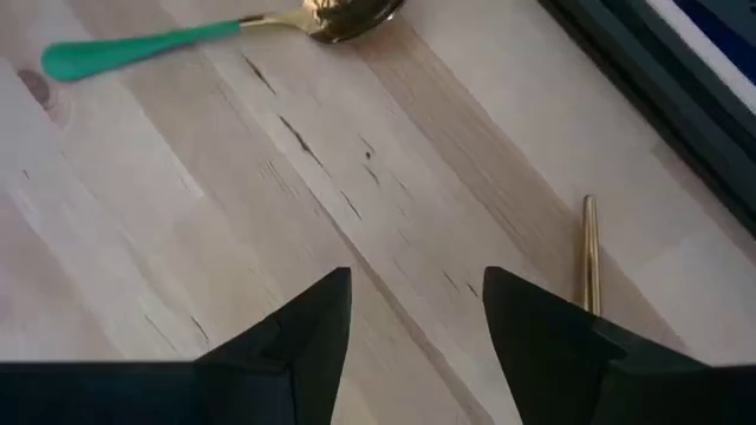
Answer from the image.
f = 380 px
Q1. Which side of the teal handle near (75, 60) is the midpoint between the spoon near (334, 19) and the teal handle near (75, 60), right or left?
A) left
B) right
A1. B

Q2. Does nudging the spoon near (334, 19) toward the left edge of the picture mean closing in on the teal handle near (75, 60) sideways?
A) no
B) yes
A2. B

